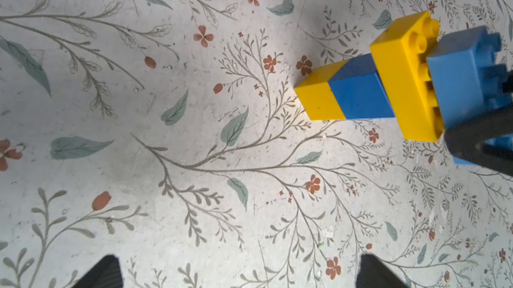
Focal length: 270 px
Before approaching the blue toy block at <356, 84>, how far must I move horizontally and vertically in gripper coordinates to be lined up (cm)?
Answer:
Right: 7.6 centimeters and up: 2.4 centimeters
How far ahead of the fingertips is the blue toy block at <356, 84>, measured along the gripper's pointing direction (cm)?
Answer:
10.1 centimeters
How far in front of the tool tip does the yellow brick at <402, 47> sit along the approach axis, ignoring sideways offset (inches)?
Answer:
2.5 inches
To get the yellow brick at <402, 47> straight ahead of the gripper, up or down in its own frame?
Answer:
Up
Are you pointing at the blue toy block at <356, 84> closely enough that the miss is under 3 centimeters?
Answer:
Nope
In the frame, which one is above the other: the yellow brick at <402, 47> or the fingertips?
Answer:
The yellow brick at <402, 47>
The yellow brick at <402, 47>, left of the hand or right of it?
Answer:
Right
